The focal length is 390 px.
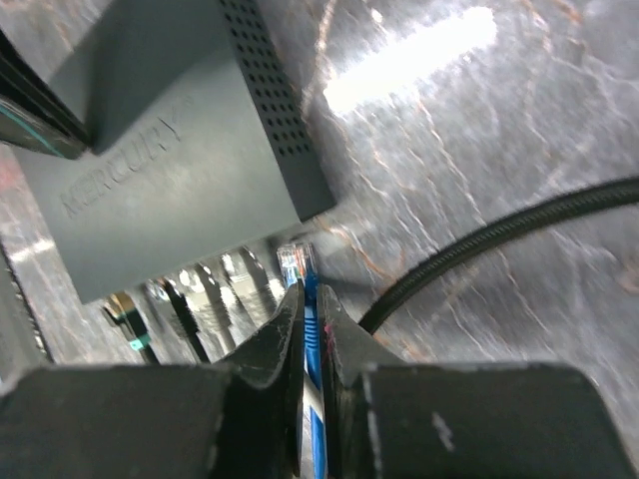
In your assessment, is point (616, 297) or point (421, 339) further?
point (421, 339)

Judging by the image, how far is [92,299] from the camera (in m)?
0.208

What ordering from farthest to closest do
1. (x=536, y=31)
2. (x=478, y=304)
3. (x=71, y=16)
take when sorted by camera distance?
(x=71, y=16) > (x=478, y=304) > (x=536, y=31)

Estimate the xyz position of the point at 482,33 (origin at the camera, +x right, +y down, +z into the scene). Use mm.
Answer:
(46, -57, 107)

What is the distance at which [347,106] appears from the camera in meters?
0.132

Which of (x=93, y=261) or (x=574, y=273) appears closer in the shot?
(x=574, y=273)

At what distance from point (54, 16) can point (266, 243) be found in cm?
16.4

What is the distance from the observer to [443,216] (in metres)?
0.126

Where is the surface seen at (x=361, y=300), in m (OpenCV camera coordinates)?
(0.017, 0.023, 0.151)

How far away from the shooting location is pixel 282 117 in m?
0.132

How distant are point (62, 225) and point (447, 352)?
0.195 meters

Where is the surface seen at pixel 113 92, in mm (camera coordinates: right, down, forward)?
(-80, -58, 152)

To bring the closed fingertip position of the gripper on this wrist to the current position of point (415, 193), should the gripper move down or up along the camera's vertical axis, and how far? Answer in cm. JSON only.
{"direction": "up", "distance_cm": 3.6}

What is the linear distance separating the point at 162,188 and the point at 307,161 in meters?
0.060

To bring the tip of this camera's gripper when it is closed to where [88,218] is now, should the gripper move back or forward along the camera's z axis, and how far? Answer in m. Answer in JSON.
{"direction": "forward", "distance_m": 0.037}

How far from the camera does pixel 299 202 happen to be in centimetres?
12.6

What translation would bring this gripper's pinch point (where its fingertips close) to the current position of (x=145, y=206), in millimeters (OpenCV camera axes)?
(-70, -35, 12)

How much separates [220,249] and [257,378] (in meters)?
0.085

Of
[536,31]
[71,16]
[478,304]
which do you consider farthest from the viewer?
[71,16]

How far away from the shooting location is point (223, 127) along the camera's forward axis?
0.423ft

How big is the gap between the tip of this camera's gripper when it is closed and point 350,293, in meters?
0.015

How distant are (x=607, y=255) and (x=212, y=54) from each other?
0.131 m

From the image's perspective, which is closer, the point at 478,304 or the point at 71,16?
the point at 478,304

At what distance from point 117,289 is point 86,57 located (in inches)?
4.15

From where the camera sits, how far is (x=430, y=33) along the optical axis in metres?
0.113

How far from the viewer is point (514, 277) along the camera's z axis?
0.394 feet

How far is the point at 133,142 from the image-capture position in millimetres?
154
